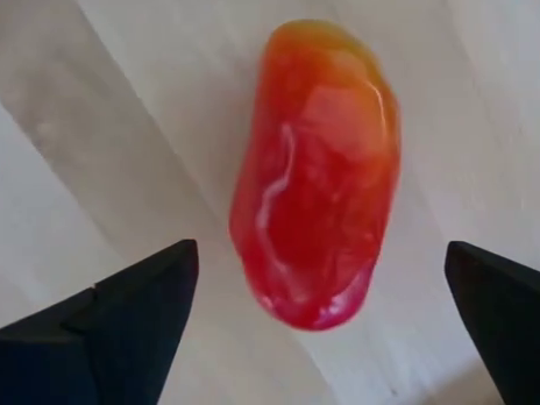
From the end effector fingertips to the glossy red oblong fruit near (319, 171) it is 0.032 m.
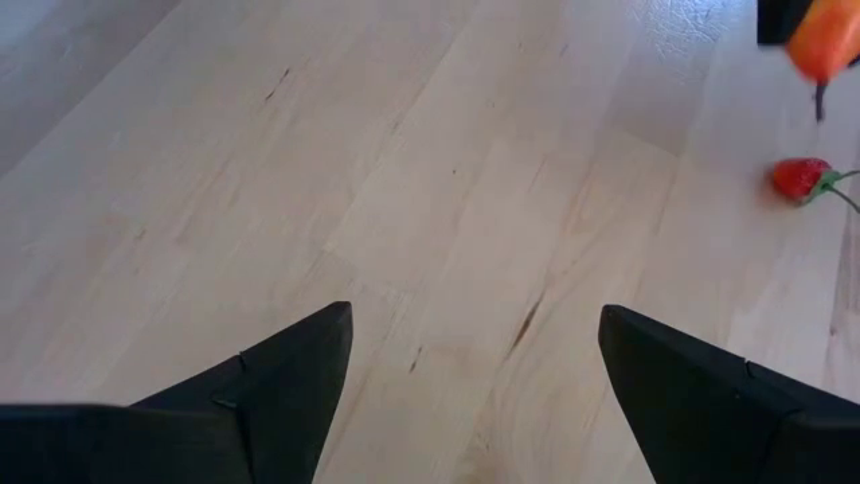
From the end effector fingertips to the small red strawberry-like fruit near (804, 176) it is 0.223 m.
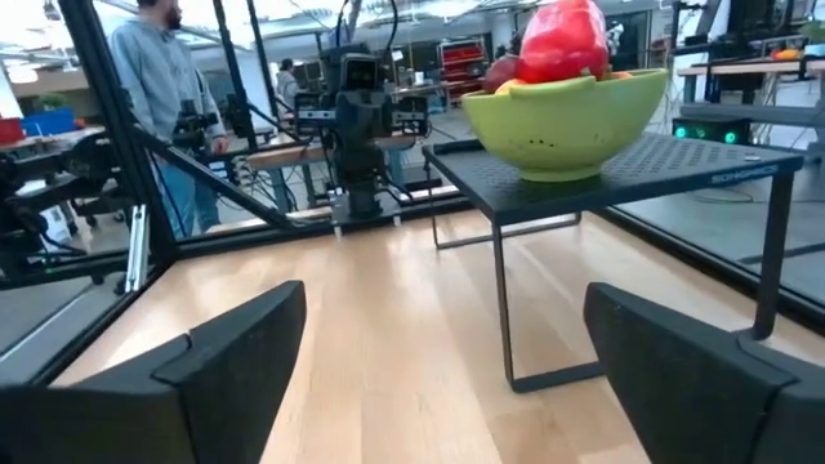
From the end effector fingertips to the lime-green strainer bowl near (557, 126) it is 0.204 m.
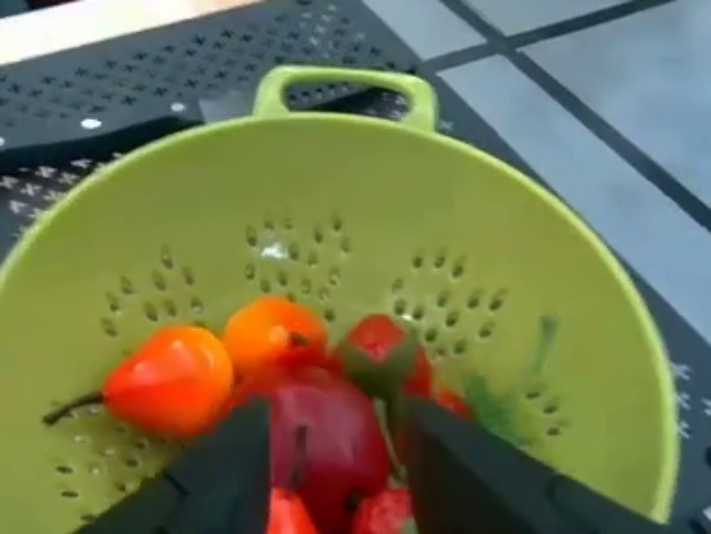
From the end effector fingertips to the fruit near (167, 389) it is 0.066 m.
